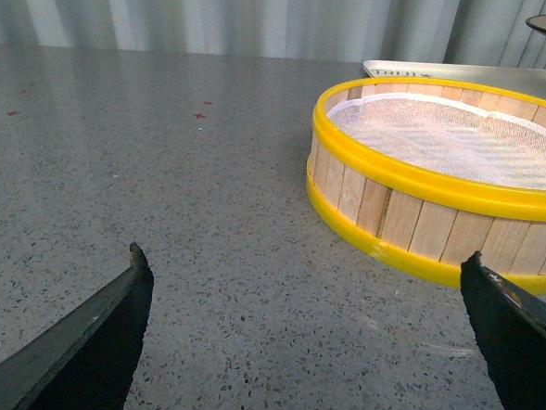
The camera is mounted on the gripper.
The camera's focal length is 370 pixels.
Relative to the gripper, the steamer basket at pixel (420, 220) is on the right.
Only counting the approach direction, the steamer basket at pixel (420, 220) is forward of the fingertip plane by 0.092 meters.
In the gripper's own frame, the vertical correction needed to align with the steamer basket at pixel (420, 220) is 0.044 meters down.
